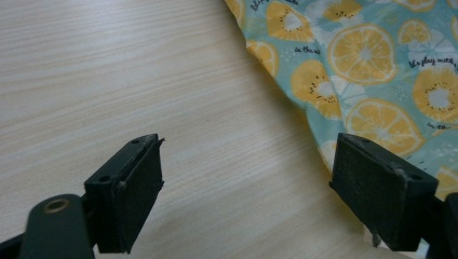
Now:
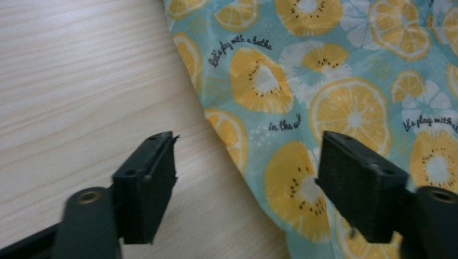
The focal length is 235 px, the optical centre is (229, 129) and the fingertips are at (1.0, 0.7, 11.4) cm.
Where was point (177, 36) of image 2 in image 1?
out of view
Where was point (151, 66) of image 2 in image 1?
[204, 21]
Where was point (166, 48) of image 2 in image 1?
[215, 9]
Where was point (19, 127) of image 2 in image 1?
[113, 52]
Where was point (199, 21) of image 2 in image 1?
out of view
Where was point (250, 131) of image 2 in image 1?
[281, 51]
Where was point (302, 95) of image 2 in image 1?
[323, 39]
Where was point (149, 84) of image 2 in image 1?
[203, 32]
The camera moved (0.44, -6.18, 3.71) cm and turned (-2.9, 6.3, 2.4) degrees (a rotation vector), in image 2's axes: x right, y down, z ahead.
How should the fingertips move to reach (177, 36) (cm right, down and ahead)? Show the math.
In image 1: out of view, so can't triangulate
Estimated depth ≈ 14.9 cm
Right of the camera = (x − centre x) × depth / focal length = (177 − 229) × 14.9 / 235 = -3.3 cm
Down from the camera = (y − centre y) × depth / focal length = (36 − 129) × 14.9 / 235 = -5.9 cm
Offset = (right, down, depth) − fingertips = (-3.3, -5.9, 14.9) − (1.0, 0.7, 11.4) = (-4.3, -6.6, 3.5) cm
Between the fingers? no
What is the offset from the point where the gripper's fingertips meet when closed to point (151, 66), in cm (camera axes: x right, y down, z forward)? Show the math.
In image 1: (204, 21)
Lens distortion: small
With the camera's turn undone = (204, 21) rotated by (2.9, -6.3, -2.4) degrees = (171, 6)
Shift in y = 6 − 66 = -60 px
Pixels from centre = 6 − 129 = -123 px
Depth = (focal length × move down − pixels from centre × move ahead) / shift = (235 × (-6.18) − (-123) × 3.71) / (-60) = (-1452.3 − (-456.33)) / (-60) = -995.97 / (-60) = 16.6 cm
Right of the camera = (x − centre x) × depth / focal length = (151 − 229) × 16.6 / 235 = -5.5 cm
Down from the camera = (y − centre y) × depth / focal length = (66 − 129) × 16.6 / 235 = -4.5 cm
Offset = (right, down, depth) − fingertips = (-5.5, -4.5, 16.6) − (1.0, 0.7, 11.4) = (-6.5, -5.2, 5.2) cm
Between the fingers? no
